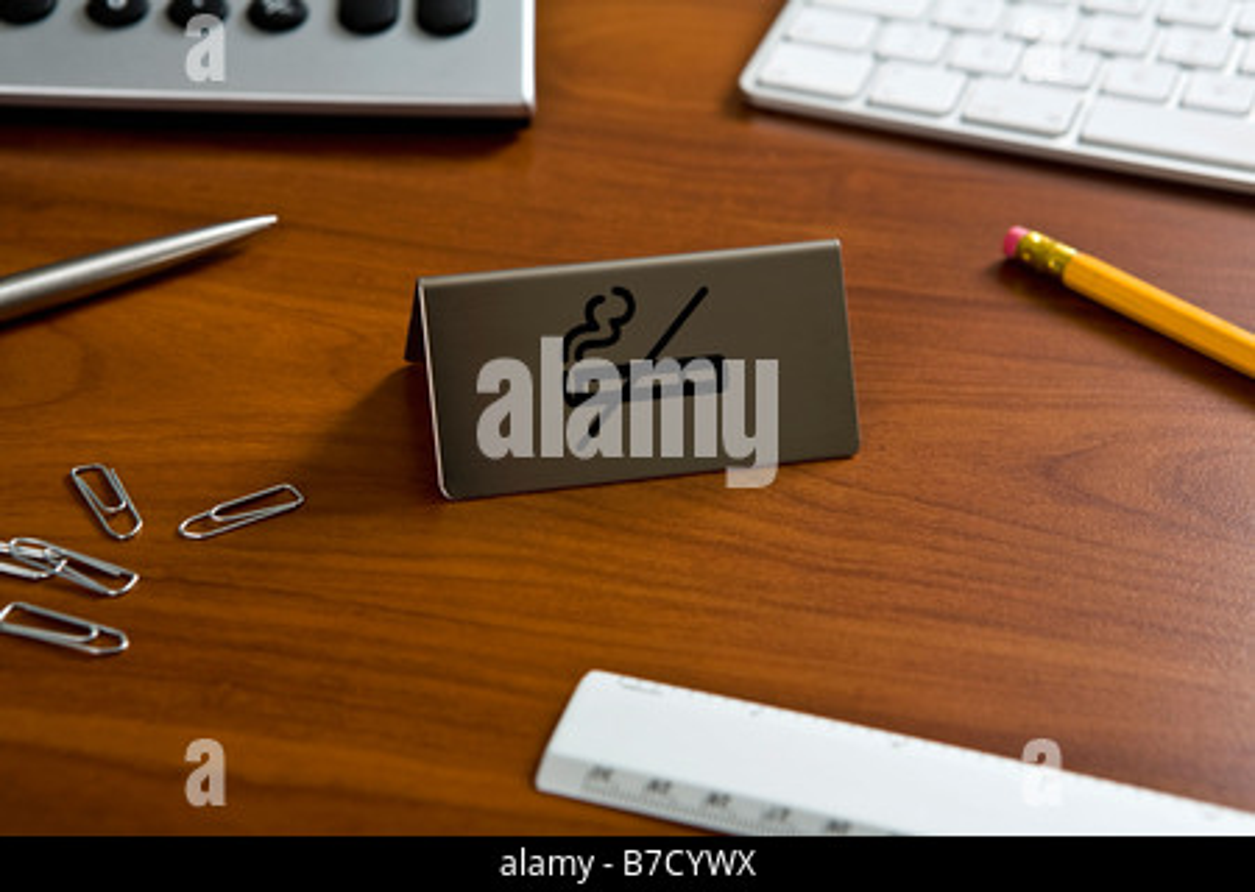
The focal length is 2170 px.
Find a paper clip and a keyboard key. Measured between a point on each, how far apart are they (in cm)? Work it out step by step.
Paper clip: pixel (241, 511), depth ≈ 37.4 cm
Keyboard key: pixel (1022, 107), depth ≈ 45.1 cm
Difference in the image plane ≈ 17.0 cm
Depth difference = 45.1 - 37.4 = 7.7 cm
Distance = √(difference in the image plane² + depth difference²) = √(17.0² + 7.7²) = 18.7 cm
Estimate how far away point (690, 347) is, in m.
0.38
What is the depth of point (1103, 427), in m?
0.39
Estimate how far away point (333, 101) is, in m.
0.45
